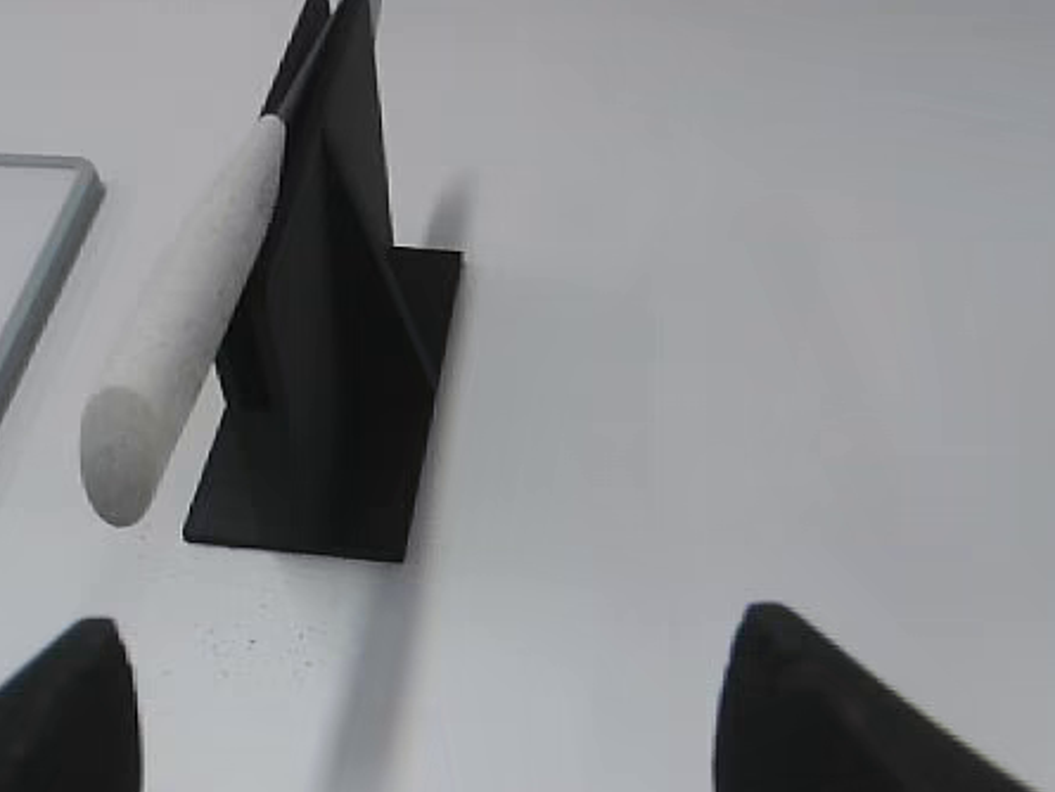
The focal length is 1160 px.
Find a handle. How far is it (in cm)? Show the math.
Pixel: (138, 411)
Edges: (142, 297), (225, 334)
Size in the image = √((225 - 142)² + (334 - 297)²) = 91 px
Real size ≈ 2.1 cm
Depth = focal length × real size / size in the image = 1160 × 2.1 / 91 = 26.8 cm
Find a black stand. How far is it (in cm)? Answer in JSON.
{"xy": [333, 352], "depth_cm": 38.6}
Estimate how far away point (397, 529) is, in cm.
39.7
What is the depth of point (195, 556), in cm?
39.9
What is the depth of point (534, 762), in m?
0.348
